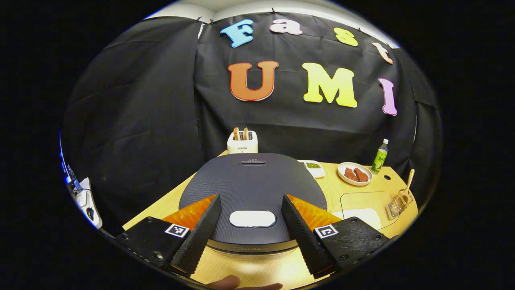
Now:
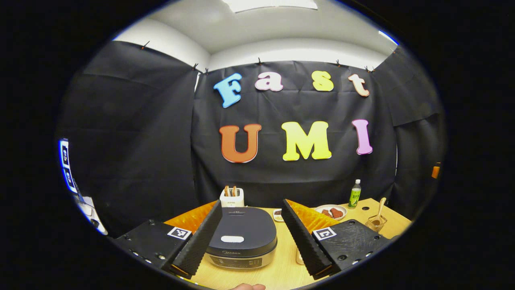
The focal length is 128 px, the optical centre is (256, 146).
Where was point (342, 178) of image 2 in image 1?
[368, 132]
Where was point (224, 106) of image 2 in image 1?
[234, 46]
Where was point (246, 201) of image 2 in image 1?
[260, 147]
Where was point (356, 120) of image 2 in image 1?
[382, 79]
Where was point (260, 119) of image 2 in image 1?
[276, 57]
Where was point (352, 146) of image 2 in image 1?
[378, 101]
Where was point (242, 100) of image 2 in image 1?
[254, 41]
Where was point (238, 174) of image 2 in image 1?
[250, 114]
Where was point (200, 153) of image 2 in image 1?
[205, 95]
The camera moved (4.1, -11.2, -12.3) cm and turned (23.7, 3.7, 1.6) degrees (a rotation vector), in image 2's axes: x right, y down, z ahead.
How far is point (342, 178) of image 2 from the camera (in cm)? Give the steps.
In image 1: (368, 132)
Lens distortion: too large to triangulate
Depth by eye ≈ 77.6 cm
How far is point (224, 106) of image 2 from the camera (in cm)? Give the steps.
In image 1: (234, 46)
Lens distortion: too large to triangulate
Depth by eye ≈ 99.8 cm
